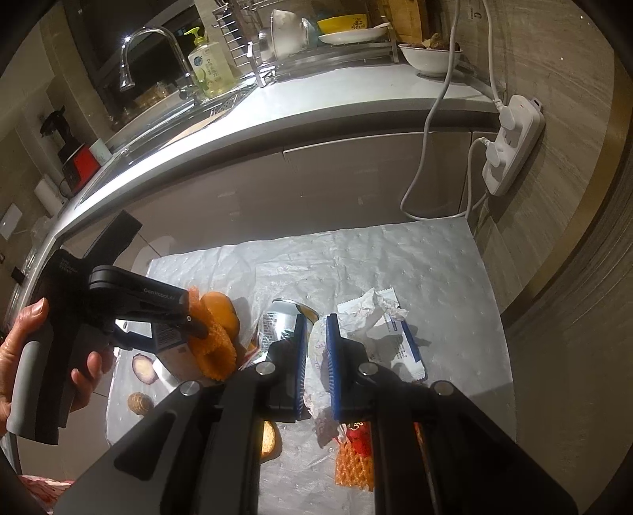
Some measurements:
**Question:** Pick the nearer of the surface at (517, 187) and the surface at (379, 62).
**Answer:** surface at (517, 187)

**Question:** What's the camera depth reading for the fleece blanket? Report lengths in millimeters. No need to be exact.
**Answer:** Fleece blanket not visible

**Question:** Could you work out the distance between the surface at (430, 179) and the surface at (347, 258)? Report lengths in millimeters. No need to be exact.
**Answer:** 202

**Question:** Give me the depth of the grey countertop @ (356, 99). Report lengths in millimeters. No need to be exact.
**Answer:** 281

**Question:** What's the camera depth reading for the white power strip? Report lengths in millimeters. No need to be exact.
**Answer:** 212

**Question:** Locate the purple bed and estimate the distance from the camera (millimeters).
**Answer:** Not visible

